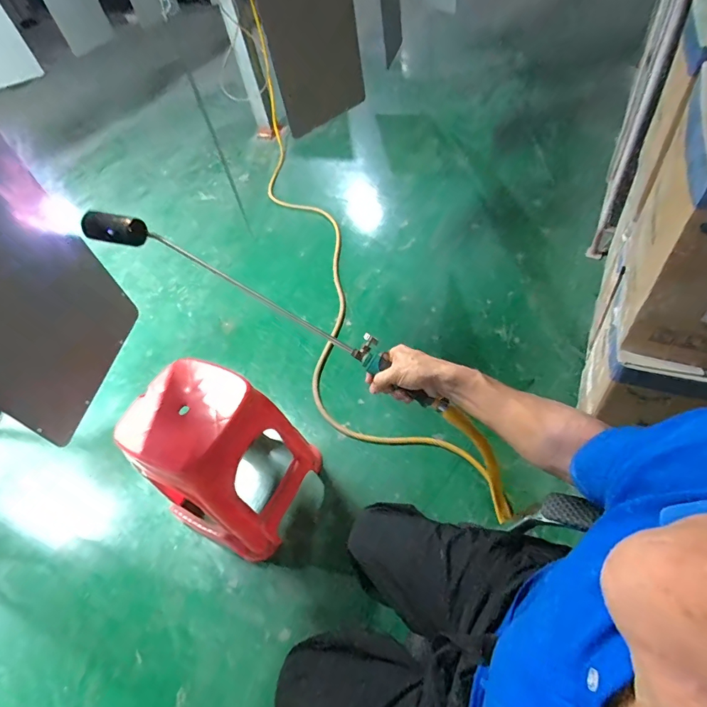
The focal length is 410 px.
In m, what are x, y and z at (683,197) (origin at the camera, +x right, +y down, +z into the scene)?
(0.508, -0.241, 0.631)

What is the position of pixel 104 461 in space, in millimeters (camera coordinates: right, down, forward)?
(-879, 380, 1443)

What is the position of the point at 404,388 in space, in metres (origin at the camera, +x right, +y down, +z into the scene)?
(0.074, 0.052, 0.599)

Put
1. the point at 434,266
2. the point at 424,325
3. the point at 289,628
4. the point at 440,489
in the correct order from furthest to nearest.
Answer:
1. the point at 434,266
2. the point at 424,325
3. the point at 440,489
4. the point at 289,628

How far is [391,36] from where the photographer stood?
1.765m

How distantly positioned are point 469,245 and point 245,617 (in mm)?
1564

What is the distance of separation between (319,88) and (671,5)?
1.134m

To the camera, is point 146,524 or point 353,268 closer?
point 146,524

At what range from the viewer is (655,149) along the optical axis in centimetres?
93.1

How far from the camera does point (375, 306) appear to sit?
1680mm

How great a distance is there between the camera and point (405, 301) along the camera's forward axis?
1.645 m

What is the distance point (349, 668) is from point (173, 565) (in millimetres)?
790

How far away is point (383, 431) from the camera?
1336mm

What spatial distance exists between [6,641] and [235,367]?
1.002 meters

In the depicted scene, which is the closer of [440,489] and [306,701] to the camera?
[306,701]

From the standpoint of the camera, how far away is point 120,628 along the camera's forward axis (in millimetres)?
1122

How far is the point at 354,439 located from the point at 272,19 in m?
1.372

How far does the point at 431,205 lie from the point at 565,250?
723mm

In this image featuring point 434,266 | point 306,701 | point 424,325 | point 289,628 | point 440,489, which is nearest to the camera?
point 306,701

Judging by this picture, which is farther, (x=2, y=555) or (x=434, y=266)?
(x=434, y=266)

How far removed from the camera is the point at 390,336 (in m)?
1.604

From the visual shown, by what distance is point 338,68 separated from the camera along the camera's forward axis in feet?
4.713

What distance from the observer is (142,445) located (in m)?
0.921
